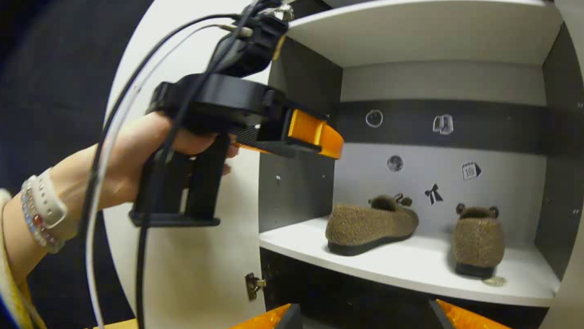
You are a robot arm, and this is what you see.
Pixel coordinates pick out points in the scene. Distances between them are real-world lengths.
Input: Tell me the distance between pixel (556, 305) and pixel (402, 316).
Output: 35.4 centimetres
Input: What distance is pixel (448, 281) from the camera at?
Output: 24.0 centimetres
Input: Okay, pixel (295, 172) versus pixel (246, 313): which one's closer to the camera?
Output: pixel (246, 313)
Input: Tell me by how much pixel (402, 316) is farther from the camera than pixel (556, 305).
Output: 29.3 centimetres
